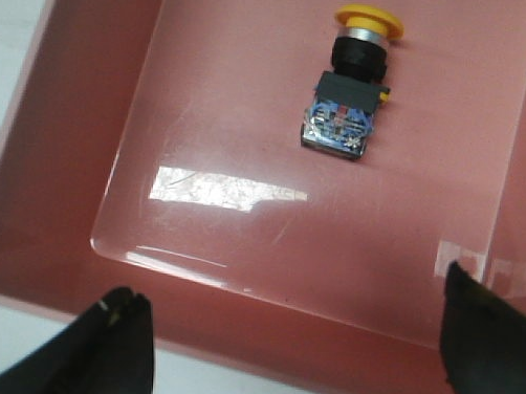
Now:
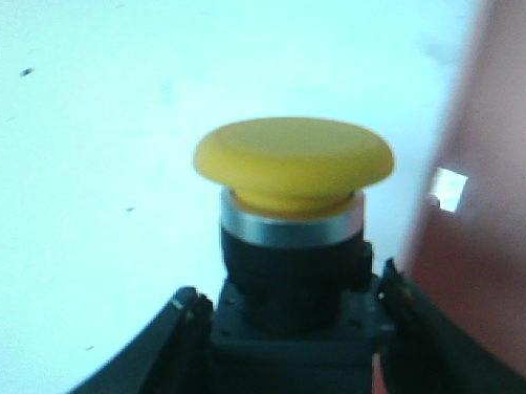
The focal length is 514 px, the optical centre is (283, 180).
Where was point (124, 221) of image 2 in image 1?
out of view
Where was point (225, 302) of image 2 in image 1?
on the gripper
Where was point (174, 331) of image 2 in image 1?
on the gripper
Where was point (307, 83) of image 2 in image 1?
[21, 19]
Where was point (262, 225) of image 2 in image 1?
moved
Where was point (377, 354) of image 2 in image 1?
on the gripper
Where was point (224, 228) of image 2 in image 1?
moved
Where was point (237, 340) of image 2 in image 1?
on the gripper
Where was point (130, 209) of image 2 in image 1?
out of view
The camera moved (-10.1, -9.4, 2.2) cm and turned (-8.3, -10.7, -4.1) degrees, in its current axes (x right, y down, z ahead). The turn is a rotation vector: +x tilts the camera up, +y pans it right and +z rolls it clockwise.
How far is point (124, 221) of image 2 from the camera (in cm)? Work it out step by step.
Match in image 1: out of view, so can't triangulate
Depth ≈ 31.6 cm
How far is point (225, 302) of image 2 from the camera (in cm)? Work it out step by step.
Match in image 1: it moves with the camera, so can't triangulate
Depth ≈ 10.0 cm
